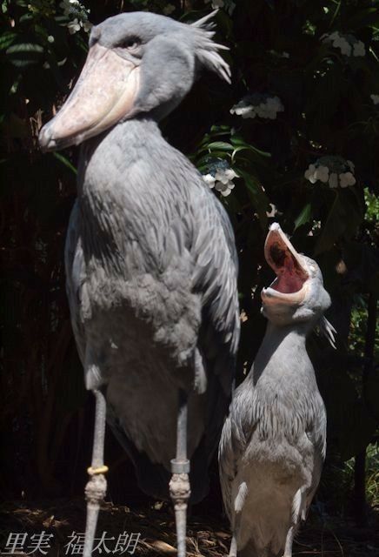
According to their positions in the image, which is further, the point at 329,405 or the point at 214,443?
the point at 329,405

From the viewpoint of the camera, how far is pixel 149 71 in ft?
14.7

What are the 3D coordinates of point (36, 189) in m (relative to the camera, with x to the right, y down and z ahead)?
(-0.53, -0.31, 6.24)

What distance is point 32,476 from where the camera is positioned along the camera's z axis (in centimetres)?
805

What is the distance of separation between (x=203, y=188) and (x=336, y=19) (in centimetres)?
213

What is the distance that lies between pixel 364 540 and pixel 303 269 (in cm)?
291

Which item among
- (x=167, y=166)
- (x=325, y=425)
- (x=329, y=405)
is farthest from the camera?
(x=329, y=405)

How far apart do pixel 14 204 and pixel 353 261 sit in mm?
1492

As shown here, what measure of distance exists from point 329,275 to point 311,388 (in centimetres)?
117

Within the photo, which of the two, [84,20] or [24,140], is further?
[24,140]

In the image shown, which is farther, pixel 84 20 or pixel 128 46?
pixel 84 20

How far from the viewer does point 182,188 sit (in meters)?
4.54

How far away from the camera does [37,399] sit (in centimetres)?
773

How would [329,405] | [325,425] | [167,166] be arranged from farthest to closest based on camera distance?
[329,405] → [325,425] → [167,166]

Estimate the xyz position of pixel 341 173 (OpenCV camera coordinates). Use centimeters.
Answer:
(53, -37, 634)

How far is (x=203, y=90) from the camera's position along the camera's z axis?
680cm

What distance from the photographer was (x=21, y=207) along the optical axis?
7.51 meters

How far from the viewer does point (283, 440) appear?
5.56 m

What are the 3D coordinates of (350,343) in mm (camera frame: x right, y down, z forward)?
(906, 364, 10180)

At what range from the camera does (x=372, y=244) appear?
26.7ft

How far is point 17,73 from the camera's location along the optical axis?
19.4ft

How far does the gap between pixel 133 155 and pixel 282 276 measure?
121 centimetres

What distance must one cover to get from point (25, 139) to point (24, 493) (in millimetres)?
1639
